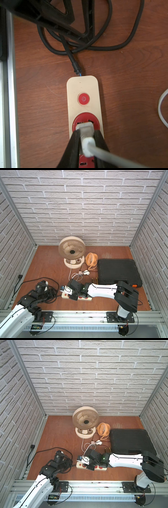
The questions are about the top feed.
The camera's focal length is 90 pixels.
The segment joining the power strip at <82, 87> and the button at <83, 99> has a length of 1.5 cm.
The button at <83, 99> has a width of 1.6 cm.
